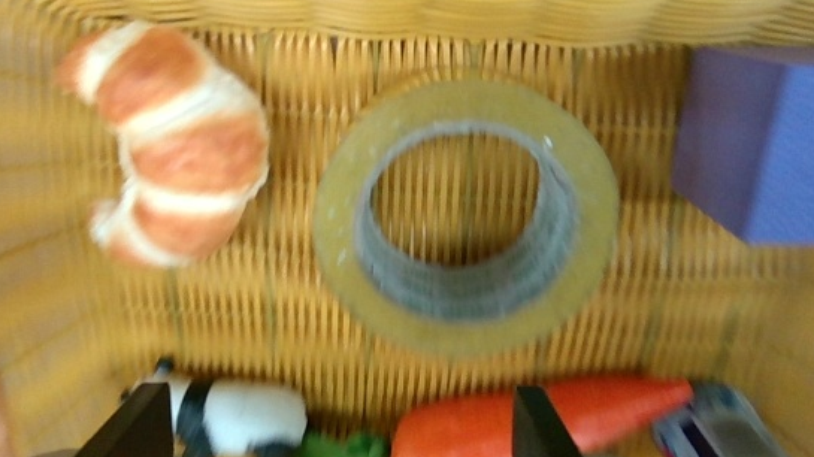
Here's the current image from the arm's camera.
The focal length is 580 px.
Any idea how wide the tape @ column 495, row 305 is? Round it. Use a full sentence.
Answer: A gripper closing on the tape @ column 495, row 305 needs an opening of about 11 cm.
